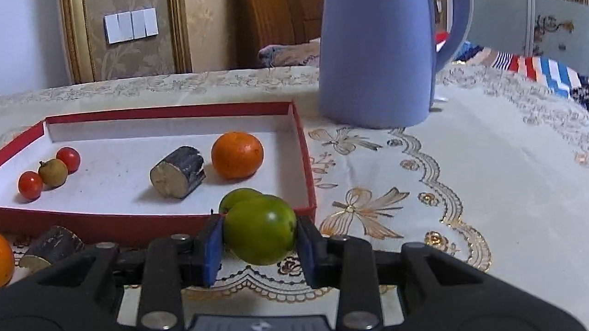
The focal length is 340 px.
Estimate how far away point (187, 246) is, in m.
0.10
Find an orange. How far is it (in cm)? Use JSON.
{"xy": [237, 155], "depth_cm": 28.1}
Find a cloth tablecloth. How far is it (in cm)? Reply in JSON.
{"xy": [476, 169], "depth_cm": 28.0}
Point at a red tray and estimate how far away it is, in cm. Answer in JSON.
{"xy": [39, 222], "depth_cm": 20.7}
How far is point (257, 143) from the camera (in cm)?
29.3
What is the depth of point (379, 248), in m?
0.21
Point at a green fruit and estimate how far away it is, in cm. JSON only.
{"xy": [260, 229], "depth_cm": 12.9}
